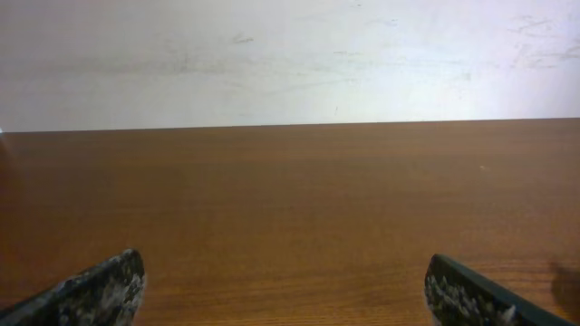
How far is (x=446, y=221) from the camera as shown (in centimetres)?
36.5

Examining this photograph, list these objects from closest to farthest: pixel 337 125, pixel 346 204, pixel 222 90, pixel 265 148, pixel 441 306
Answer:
1. pixel 441 306
2. pixel 346 204
3. pixel 265 148
4. pixel 222 90
5. pixel 337 125

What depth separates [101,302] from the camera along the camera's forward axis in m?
0.073

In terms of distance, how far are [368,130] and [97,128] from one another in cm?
55.5

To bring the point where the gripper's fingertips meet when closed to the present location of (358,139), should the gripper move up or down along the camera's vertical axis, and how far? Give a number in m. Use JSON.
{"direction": "up", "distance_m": 0.082}

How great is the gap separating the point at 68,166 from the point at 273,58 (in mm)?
397

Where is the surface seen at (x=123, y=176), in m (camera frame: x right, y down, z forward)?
(-0.261, 0.019, 0.456)

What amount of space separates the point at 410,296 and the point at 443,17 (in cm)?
50.3

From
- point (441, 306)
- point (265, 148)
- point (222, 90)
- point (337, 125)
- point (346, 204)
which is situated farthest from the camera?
point (337, 125)

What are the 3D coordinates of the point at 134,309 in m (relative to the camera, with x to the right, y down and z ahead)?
(-0.048, 0.044, 0.089)

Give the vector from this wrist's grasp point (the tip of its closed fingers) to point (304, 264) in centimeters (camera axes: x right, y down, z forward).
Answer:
(1.5, 7.2, 21.4)

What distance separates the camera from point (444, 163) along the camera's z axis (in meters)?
0.489

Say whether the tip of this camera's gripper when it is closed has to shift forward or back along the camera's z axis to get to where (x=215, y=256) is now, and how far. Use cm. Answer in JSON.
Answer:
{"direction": "forward", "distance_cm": 22.3}

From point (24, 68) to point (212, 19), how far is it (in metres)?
0.357

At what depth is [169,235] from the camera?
34.6 cm

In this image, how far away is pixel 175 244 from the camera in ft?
1.096

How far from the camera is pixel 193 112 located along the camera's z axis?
0.597 meters

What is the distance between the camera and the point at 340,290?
0.283m

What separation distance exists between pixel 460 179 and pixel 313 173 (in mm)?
225

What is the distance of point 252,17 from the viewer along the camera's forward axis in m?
0.516

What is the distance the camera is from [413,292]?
11.04 inches

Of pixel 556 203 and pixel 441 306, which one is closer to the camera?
pixel 441 306

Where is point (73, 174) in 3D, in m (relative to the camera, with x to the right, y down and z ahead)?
(-0.344, 0.016, 0.461)

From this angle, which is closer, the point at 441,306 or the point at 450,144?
the point at 441,306

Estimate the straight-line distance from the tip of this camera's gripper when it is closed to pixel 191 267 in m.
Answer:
0.245

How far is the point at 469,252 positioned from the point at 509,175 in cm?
21.5

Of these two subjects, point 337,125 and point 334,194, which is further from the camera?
point 337,125
